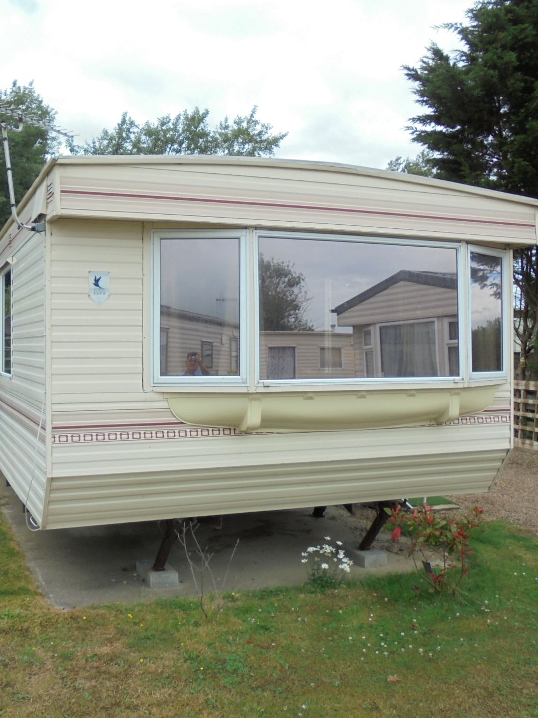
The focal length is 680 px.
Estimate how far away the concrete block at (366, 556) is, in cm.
537.9
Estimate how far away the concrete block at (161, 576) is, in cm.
473.4
